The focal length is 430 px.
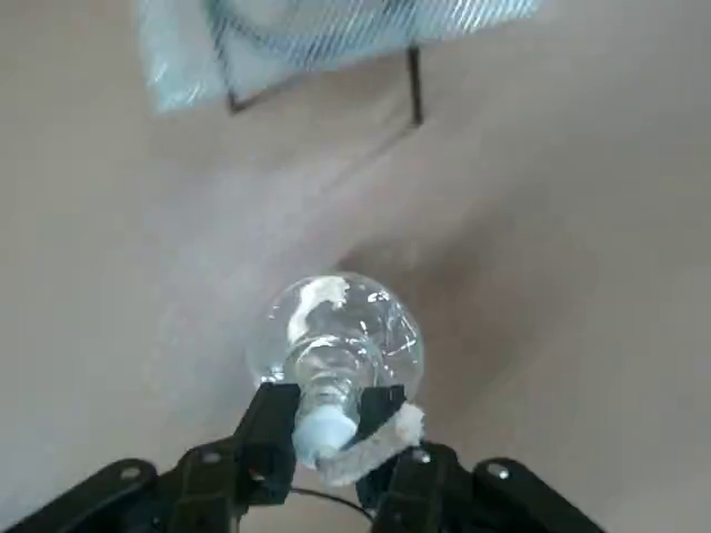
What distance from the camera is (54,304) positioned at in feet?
0.918

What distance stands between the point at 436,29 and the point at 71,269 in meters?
0.265

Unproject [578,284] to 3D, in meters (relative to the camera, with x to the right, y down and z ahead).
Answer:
(0.142, 0.009, 0.277)

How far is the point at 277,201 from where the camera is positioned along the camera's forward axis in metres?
0.272

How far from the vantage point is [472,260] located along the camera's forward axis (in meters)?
0.276

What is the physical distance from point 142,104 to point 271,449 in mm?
245

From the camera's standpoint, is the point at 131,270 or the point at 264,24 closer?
the point at 264,24

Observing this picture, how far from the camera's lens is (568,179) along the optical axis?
0.270 m

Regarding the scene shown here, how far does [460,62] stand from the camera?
0.262 metres

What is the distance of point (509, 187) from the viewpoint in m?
0.270

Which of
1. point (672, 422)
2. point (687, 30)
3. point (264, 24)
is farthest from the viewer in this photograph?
point (672, 422)

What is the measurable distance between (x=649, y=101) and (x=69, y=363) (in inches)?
16.13

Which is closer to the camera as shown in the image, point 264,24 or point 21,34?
point 264,24

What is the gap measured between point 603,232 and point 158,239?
286mm

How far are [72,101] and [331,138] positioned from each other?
0.534 feet

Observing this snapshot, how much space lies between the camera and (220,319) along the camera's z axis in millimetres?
281

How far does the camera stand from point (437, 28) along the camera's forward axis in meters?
0.137

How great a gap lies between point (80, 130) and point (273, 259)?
5.70 inches

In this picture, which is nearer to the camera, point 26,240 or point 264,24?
point 264,24

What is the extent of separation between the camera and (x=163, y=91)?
14.0 cm

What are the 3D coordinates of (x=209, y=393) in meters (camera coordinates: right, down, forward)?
(-0.100, 0.082, 0.286)

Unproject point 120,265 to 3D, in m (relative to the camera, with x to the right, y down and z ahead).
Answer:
(-0.154, -0.003, 0.277)

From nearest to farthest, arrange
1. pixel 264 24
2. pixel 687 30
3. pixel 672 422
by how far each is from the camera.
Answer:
pixel 264 24
pixel 687 30
pixel 672 422
